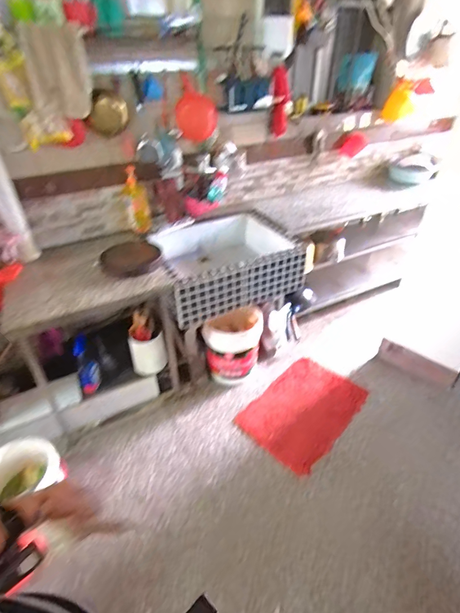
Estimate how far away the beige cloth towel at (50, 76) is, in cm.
113.5
